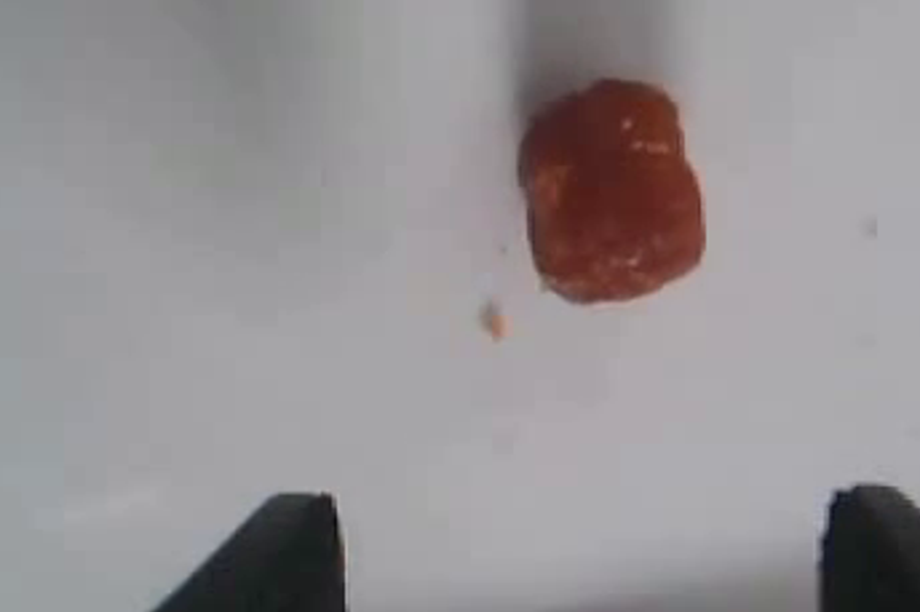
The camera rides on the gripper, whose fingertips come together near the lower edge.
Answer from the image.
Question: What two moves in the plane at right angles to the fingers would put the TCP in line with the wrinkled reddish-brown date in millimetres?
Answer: right 2 mm, up 30 mm

